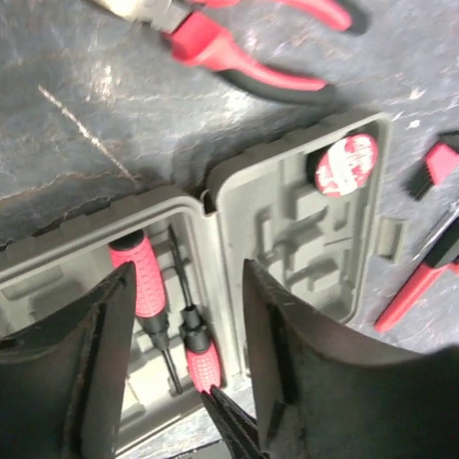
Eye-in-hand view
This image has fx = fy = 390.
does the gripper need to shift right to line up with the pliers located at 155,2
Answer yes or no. no
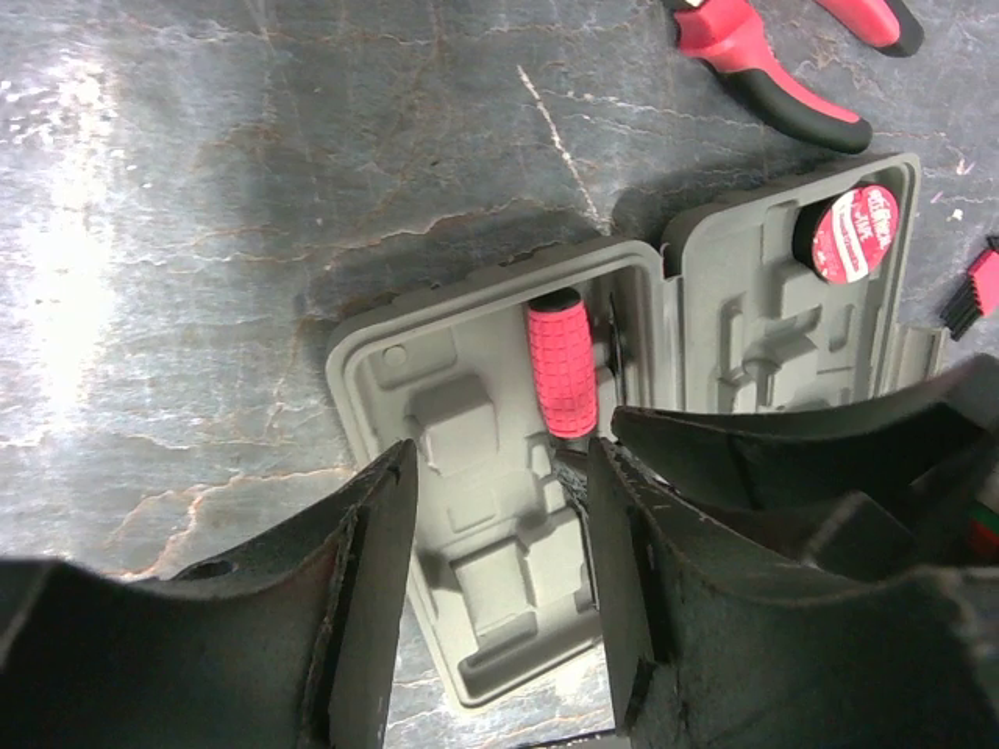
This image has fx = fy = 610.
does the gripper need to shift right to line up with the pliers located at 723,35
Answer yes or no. yes
